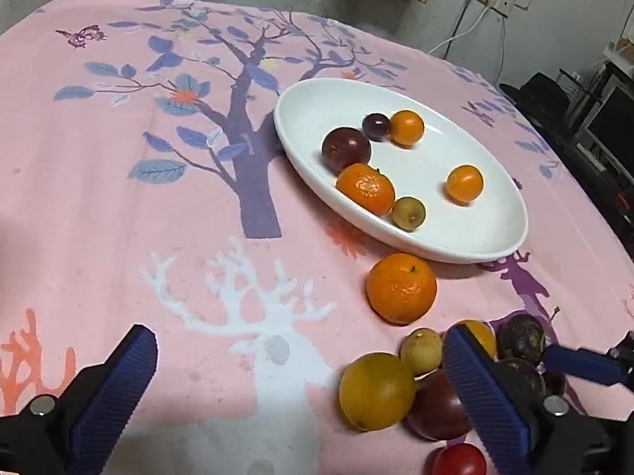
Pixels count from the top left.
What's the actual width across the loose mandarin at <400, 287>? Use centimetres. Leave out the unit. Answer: 4.4
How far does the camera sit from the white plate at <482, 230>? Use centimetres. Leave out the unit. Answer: 31.2
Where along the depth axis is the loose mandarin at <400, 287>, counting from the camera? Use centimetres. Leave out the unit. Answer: 20.6
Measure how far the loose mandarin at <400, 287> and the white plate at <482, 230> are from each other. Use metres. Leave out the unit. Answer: 0.158
